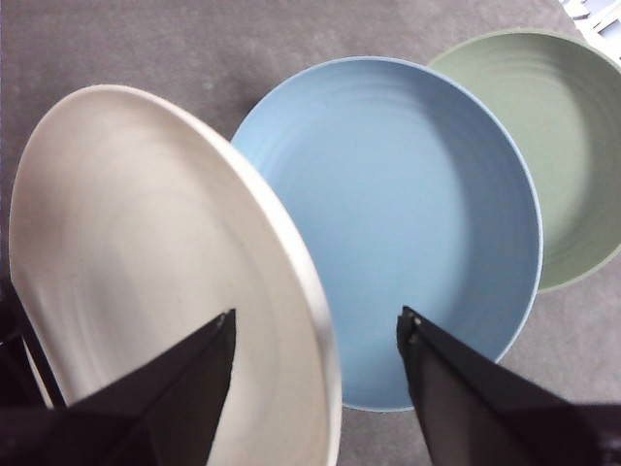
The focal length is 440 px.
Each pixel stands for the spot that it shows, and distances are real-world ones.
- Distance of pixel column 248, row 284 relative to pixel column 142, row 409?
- 0.093 meters.
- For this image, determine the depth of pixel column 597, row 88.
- 0.319 meters.
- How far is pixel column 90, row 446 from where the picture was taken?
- 0.062 meters.
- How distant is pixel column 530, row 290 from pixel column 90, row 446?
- 0.201 meters.
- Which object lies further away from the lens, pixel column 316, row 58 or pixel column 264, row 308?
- Pixel column 316, row 58.
